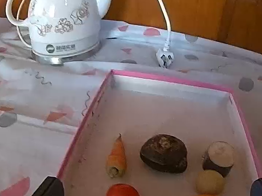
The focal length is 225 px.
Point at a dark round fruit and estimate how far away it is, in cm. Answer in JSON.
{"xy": [164, 153], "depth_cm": 21.2}
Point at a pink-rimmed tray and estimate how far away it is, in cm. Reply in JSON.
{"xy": [242, 129], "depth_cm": 26.1}
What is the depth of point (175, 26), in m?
0.503
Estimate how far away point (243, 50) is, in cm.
49.4
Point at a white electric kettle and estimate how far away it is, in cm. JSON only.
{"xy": [63, 18], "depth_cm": 33.5}
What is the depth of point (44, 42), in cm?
35.5
